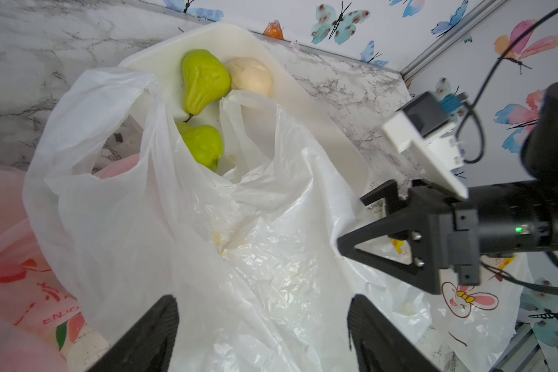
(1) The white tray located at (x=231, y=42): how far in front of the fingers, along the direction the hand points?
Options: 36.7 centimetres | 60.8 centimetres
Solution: 36.7 centimetres
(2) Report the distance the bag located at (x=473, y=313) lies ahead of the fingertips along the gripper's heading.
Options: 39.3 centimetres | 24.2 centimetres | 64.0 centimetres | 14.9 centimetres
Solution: 14.9 centimetres
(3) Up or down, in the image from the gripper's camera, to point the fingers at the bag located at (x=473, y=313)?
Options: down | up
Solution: down
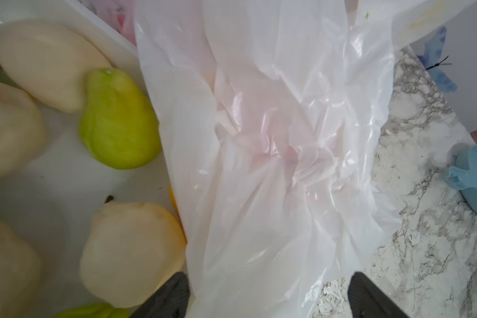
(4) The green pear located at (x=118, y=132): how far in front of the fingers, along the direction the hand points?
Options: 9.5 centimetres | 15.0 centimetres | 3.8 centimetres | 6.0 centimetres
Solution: 9.5 centimetres
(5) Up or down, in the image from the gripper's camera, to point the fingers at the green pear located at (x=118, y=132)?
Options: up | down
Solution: up
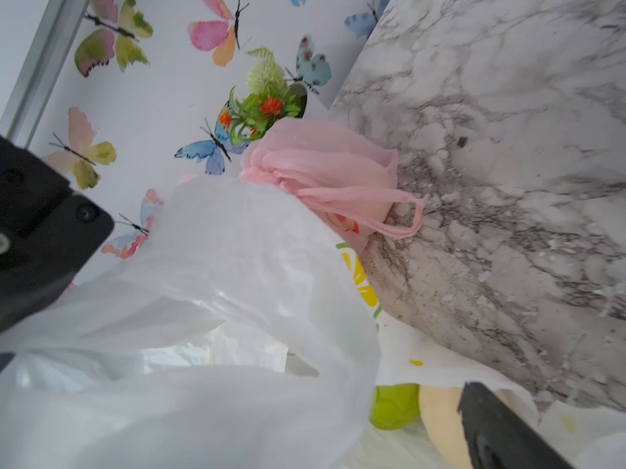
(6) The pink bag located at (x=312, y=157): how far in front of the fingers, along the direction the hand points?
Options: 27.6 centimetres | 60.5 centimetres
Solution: 27.6 centimetres
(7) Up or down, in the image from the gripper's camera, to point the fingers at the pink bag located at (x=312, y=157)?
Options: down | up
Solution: up
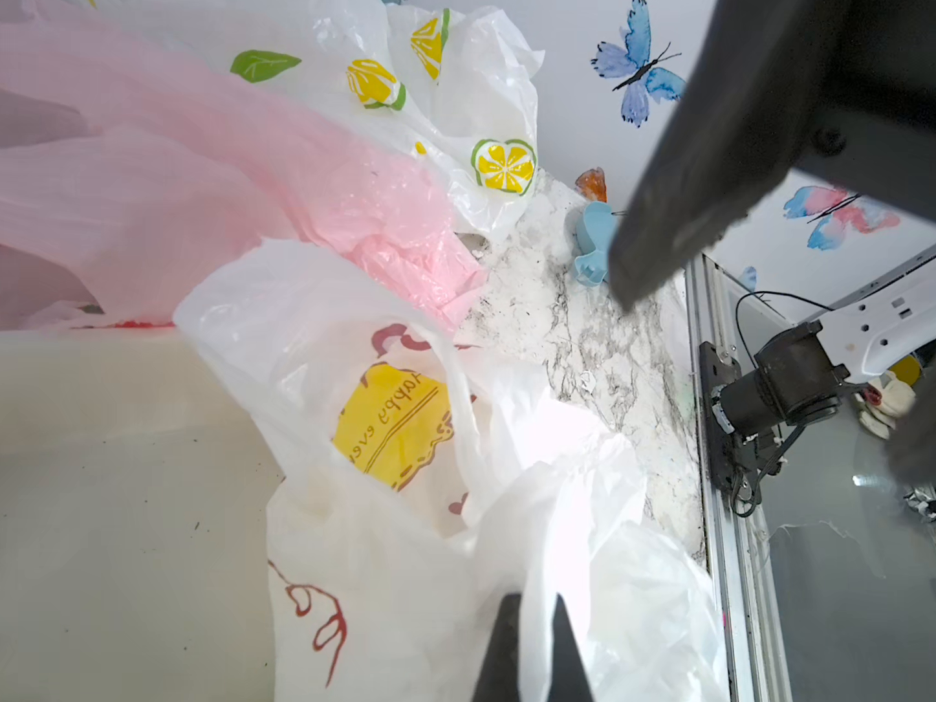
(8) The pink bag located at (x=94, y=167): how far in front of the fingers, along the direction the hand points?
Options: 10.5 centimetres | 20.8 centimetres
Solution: 10.5 centimetres
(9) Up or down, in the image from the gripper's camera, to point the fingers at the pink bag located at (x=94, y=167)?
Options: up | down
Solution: up
